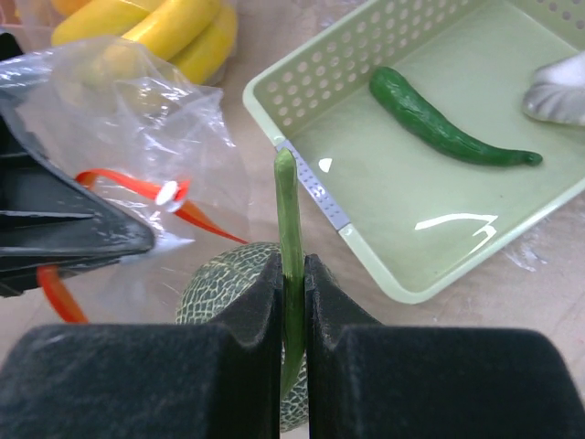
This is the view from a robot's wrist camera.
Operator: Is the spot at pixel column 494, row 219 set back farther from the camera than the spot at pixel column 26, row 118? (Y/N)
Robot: Y
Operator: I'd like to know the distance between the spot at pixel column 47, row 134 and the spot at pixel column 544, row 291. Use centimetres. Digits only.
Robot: 36.1
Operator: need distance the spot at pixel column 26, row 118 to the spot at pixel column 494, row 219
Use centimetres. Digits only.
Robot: 34.0
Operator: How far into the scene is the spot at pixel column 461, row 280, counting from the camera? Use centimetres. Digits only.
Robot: 28.5
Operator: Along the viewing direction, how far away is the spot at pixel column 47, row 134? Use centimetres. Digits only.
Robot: 21.8
